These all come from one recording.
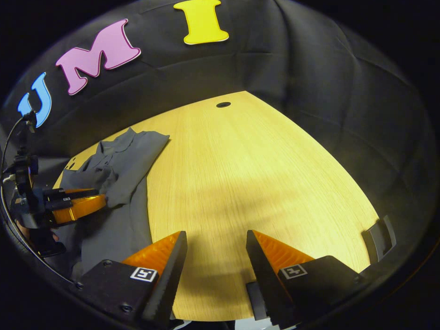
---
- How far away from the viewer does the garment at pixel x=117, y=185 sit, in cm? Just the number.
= 26.5
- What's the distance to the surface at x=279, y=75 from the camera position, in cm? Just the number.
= 49.6
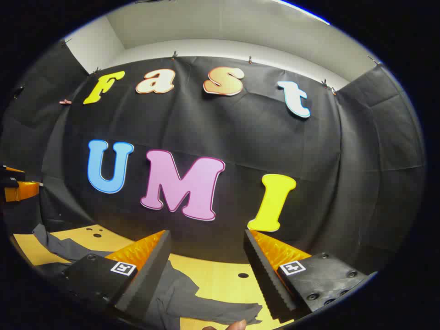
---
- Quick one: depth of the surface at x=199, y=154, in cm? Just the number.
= 61.2
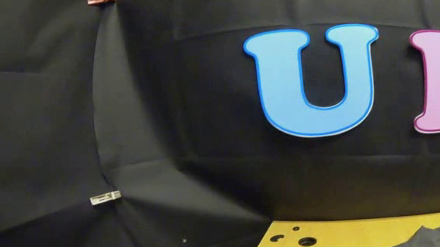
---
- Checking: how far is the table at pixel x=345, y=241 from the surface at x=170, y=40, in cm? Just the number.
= 80.6
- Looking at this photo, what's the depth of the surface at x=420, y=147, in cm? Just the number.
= 49.0
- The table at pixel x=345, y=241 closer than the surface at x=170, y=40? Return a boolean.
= true
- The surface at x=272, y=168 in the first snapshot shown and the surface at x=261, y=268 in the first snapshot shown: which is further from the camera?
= surface at x=272, y=168 in the first snapshot shown
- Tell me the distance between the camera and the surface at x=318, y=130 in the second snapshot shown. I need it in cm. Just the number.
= 64.0
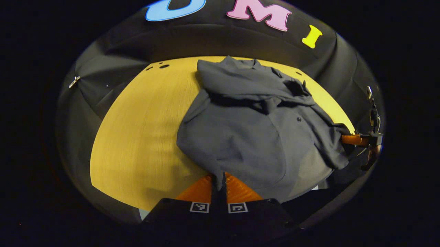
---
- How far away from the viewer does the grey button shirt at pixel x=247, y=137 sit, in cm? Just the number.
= 20.2
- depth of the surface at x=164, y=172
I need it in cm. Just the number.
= 15.5
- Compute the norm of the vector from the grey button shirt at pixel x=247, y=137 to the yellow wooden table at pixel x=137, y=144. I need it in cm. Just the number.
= 22.6
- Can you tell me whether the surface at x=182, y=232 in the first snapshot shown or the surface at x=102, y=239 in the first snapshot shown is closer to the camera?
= surface at x=182, y=232 in the first snapshot shown
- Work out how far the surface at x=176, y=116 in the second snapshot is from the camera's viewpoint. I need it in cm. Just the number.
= 62.6
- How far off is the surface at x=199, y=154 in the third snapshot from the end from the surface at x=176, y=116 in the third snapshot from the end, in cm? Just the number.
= 23.6
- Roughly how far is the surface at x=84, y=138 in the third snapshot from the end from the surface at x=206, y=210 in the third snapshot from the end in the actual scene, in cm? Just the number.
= 86.8
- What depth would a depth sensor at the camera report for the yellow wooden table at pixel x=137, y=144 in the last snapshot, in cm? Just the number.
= 18.2
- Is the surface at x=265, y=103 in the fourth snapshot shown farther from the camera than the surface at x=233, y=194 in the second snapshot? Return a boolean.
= false
